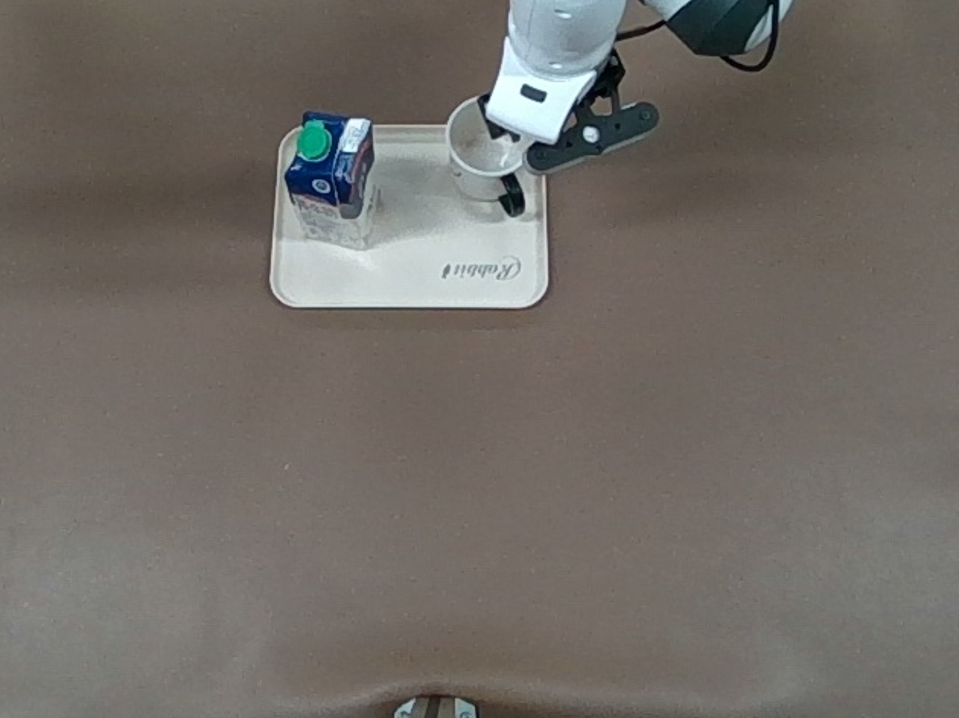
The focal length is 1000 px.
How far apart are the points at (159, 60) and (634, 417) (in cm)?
69.5
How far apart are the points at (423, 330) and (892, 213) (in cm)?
54.3
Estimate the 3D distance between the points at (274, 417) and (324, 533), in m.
0.130
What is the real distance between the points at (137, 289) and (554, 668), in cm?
59.0
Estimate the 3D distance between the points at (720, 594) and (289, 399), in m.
0.478
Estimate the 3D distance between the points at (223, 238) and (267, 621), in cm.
41.1
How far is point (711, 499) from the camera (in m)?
1.023
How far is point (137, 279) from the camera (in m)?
1.122
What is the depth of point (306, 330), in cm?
109.6
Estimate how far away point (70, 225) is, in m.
1.148
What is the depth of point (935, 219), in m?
1.128
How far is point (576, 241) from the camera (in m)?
1.123
